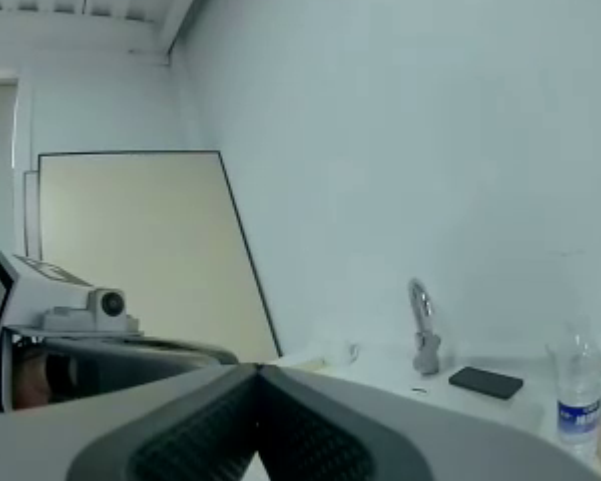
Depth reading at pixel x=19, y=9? 1064 millimetres.
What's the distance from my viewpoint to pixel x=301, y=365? 964 millimetres.
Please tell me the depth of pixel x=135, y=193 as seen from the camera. 1198 millimetres.
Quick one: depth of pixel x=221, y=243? 1353 millimetres.
